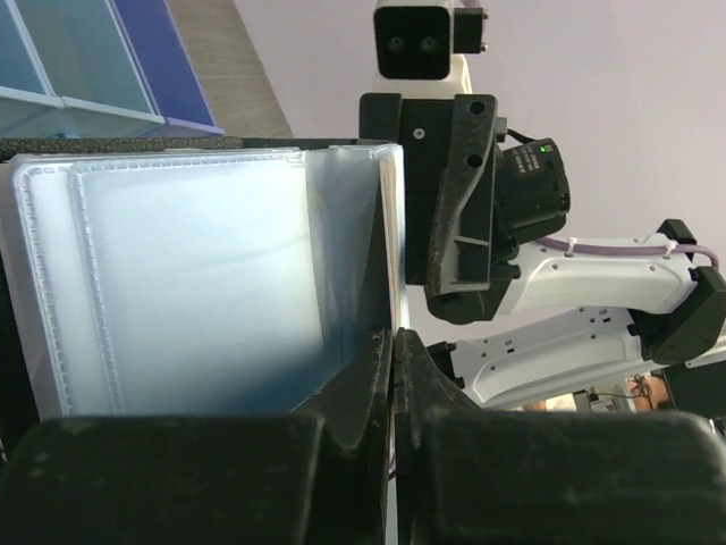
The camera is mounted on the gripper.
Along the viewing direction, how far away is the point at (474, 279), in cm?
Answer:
24.4 centimetres
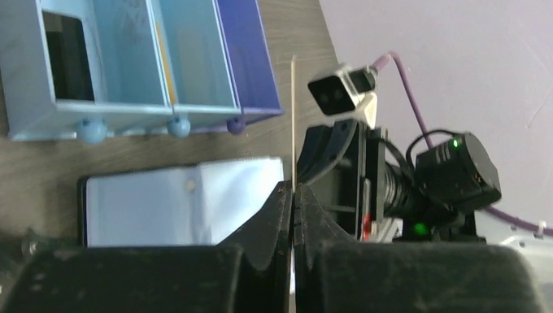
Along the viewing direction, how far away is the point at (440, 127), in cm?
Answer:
68.2 centimetres
